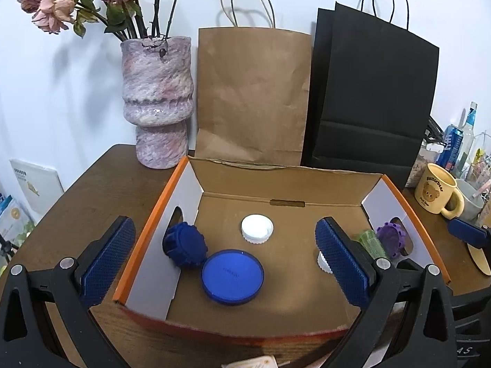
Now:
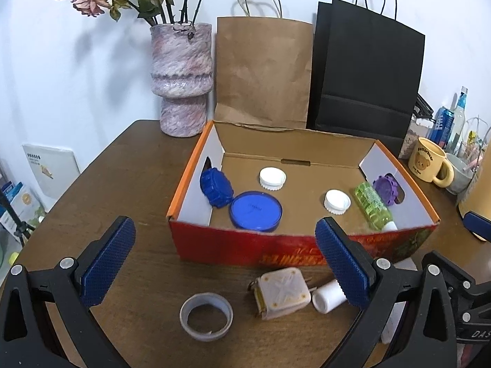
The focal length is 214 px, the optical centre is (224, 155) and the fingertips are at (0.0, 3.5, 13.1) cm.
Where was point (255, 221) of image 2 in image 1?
[230, 290]
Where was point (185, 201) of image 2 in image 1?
[138, 276]
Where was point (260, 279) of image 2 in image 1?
out of view
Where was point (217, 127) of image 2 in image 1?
[193, 164]
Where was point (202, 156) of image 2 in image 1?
[169, 207]
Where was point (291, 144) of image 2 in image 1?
[281, 184]
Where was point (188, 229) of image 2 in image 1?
[137, 316]
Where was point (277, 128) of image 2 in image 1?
[265, 166]
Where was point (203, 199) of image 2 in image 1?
[166, 263]
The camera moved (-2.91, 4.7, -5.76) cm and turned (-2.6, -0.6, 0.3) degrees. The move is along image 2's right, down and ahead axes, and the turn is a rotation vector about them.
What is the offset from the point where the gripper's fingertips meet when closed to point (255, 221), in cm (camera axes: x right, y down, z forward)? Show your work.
In image 1: (230, 290)
Lens distortion: too large to triangulate
Estimated depth ≈ 24.6 cm
Right of the camera ≈ 3.7 cm
Down from the camera ≈ 7.9 cm
From the fingertips = (right, down, depth) − fingertips = (3.7, 7.9, 24.6) − (0.0, 3.5, 13.1) = (3.7, 4.4, 11.5) cm
Would the fingertips close on that exact spot? no
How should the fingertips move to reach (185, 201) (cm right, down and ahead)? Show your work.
In image 1: (138, 276)
Lens distortion: too large to triangulate
Estimated depth ≈ 20.6 cm
Right of the camera ≈ -3.9 cm
Down from the camera ≈ 4.5 cm
From the fingertips = (right, down, depth) − fingertips = (-3.9, 4.5, 20.6) − (0.0, 3.5, 13.1) = (-3.9, 1.0, 7.5) cm
Would the fingertips close on that exact spot? no
